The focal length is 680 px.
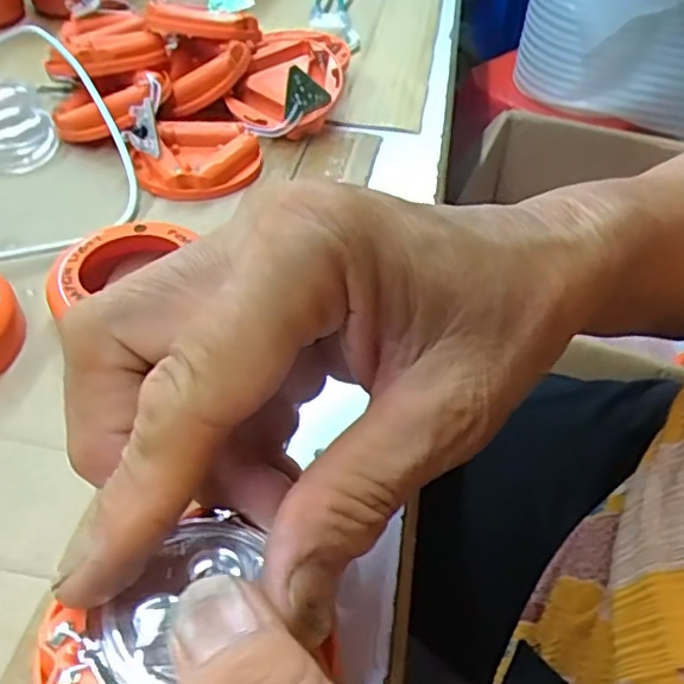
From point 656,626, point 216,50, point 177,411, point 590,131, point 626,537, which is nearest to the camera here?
point 177,411

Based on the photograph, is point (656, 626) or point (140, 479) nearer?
point (140, 479)

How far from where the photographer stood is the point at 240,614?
0.430 feet

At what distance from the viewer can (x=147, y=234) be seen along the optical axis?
0.28 m

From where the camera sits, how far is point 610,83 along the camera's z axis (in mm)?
937

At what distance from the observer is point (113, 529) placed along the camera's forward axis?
0.14m

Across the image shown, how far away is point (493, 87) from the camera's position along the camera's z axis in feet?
3.47

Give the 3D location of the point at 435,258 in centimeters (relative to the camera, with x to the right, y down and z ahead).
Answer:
(2.1, -1.9, 15.1)

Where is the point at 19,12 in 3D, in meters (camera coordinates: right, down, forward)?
(-0.219, -0.224, 0.463)

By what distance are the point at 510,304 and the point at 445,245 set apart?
0.069ft

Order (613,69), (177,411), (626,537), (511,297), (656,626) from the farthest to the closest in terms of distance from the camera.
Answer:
(613,69) → (626,537) → (656,626) → (511,297) → (177,411)

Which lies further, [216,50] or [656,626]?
[216,50]

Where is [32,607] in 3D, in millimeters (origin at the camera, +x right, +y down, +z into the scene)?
(-87, 75, 191)

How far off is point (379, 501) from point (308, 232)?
6.0 centimetres

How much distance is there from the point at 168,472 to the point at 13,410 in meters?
0.12

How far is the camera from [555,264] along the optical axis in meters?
0.17

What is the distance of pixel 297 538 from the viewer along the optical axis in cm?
14.3

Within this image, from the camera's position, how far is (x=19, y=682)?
176mm

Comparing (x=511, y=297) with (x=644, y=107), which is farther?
(x=644, y=107)

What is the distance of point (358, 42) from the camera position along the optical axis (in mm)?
458

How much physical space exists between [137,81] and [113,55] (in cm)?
1.8

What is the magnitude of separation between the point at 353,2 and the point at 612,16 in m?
0.53

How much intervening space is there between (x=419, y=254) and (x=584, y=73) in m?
0.92
